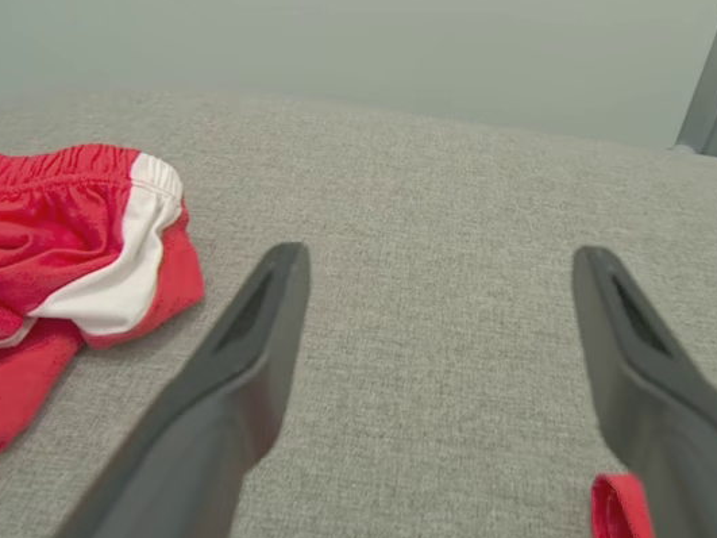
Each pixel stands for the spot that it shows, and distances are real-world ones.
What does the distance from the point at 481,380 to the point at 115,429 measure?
117 mm

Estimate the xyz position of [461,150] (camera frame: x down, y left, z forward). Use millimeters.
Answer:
(-67, -58, 361)

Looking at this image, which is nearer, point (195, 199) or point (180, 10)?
point (195, 199)

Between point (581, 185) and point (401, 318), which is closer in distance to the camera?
point (401, 318)

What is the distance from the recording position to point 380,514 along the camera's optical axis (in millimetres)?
187

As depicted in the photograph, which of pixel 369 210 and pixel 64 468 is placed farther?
pixel 369 210

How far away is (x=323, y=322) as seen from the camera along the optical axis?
0.799 feet

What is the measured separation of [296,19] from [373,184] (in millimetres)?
416

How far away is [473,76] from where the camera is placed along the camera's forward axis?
0.67 m

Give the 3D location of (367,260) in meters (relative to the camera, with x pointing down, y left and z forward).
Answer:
(-0.004, -0.004, 0.272)

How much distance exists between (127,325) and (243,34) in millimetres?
543

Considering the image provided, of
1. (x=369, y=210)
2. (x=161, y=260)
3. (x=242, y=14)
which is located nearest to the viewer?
(x=161, y=260)

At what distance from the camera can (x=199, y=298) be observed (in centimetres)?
24.2

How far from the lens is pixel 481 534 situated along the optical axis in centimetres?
18.4

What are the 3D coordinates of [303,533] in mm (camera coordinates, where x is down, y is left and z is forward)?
(71, 15, 183)

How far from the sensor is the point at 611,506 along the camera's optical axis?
0.18 meters

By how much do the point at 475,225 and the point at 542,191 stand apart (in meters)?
0.05

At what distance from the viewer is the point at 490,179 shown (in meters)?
0.33

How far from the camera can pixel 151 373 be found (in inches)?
8.80

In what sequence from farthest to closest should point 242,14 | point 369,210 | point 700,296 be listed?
point 242,14, point 369,210, point 700,296

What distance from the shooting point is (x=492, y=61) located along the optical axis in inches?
25.88

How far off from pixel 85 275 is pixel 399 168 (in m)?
0.17
